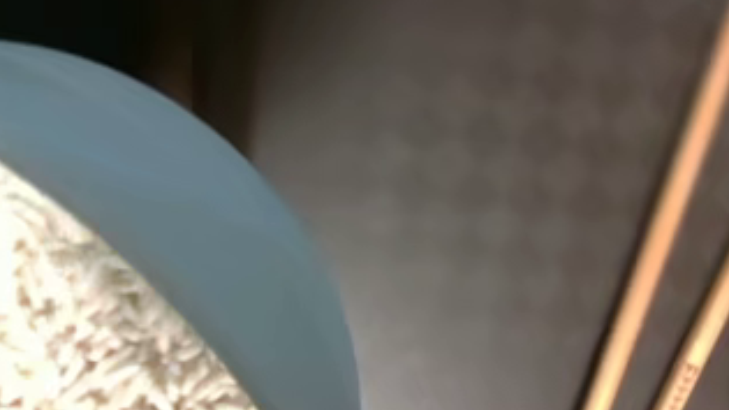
Seen from the camera, pixel (295, 202) lies at a depth of 0.216 m.
Seen from the camera, pixel (447, 135) lies at a depth of 0.214 m.
Seen from the camera, pixel (602, 207) lies at a depth of 0.225 m.
Seen from the camera, pixel (656, 8) lies at a depth of 0.209 m.
Seen from the camera, pixel (329, 167) lies at a depth of 0.214 m.
Seen from the camera, pixel (711, 89) lies at a depth of 0.216 m.
